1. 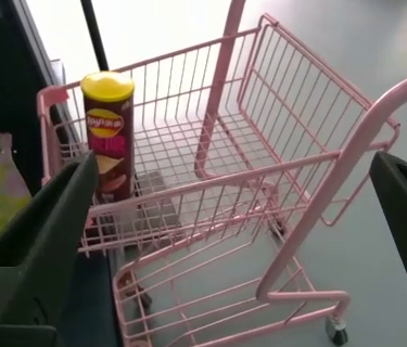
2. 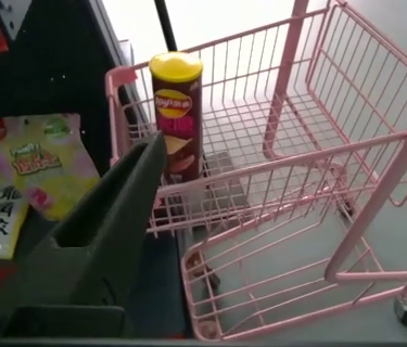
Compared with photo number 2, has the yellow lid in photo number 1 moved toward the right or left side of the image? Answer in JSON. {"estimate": "left"}
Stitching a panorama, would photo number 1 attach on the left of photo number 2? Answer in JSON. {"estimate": "no"}
